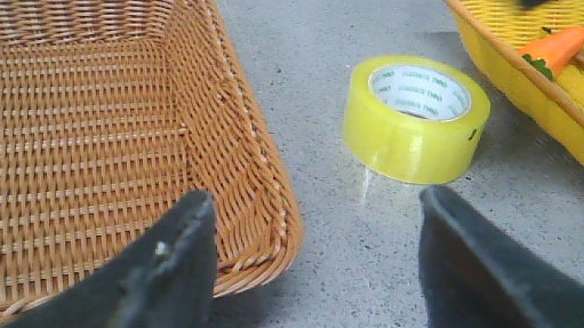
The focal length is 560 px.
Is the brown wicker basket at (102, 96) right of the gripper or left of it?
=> left
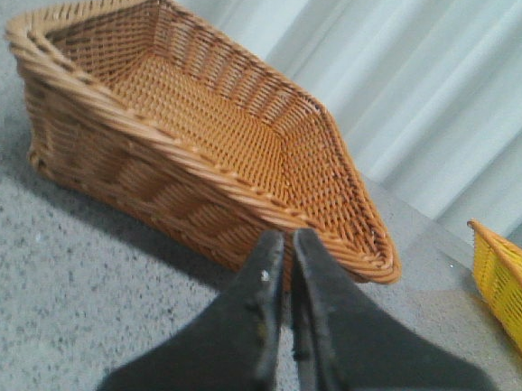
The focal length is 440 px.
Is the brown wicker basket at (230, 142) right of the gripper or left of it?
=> left
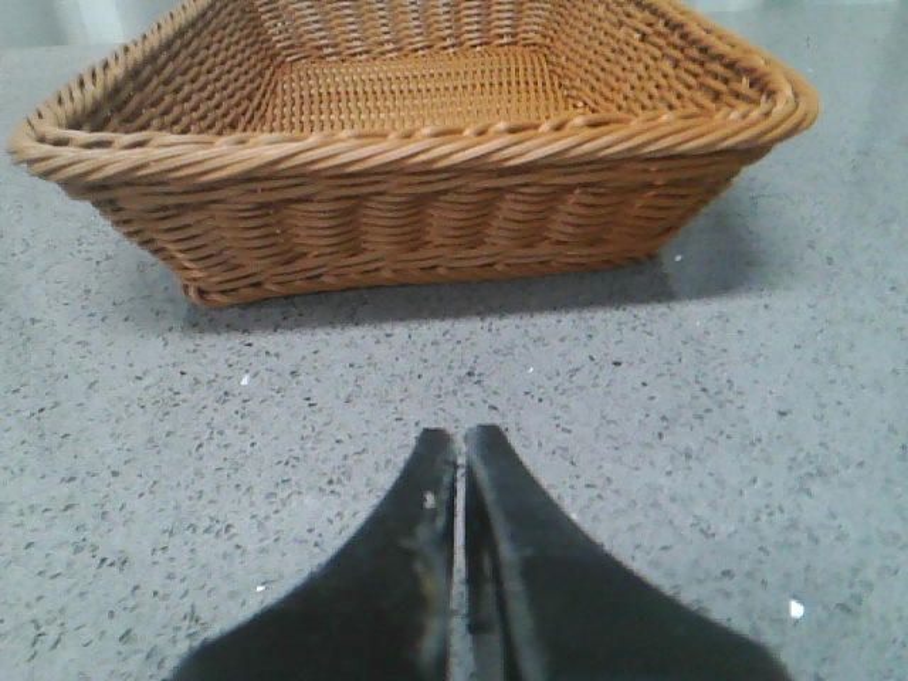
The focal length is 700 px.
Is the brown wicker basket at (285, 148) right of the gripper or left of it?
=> left
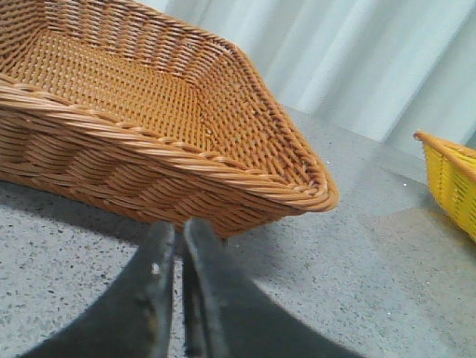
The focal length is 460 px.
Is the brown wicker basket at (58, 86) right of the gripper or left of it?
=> left
